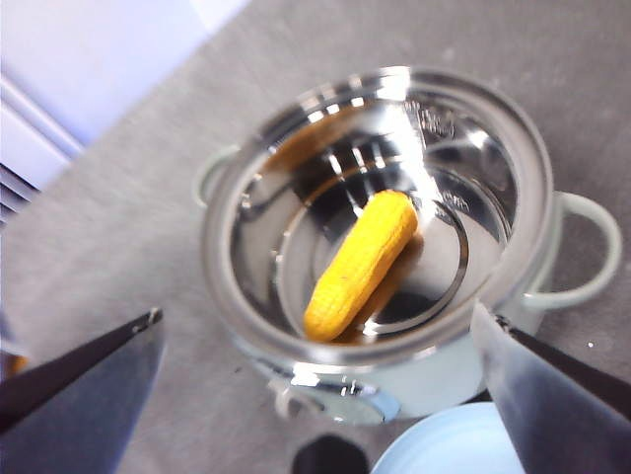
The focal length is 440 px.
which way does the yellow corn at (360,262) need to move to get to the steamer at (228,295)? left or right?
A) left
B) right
A
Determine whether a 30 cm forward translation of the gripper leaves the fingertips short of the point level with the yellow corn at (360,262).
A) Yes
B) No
B
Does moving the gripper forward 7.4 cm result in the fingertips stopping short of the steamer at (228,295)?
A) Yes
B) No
A
